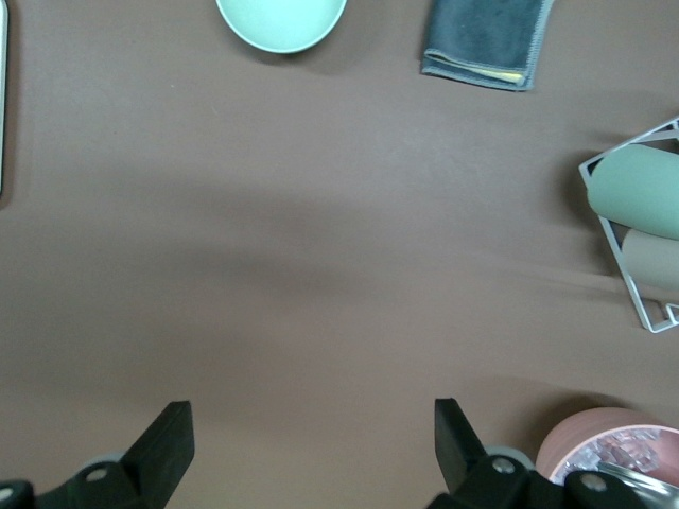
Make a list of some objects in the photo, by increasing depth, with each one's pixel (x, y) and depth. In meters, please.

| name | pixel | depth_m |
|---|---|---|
| green cup | [636, 187] | 0.374 |
| blue cloth | [492, 44] | 0.441 |
| mint green bowl | [270, 25] | 0.447 |
| pink bowl | [572, 434] | 0.463 |

